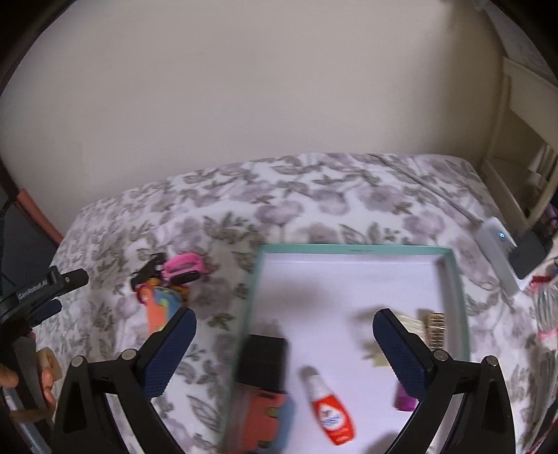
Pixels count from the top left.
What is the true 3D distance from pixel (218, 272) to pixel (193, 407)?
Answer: 7.0 inches
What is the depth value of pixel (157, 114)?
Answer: 13.5 inches
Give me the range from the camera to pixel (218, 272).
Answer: 10.8 inches
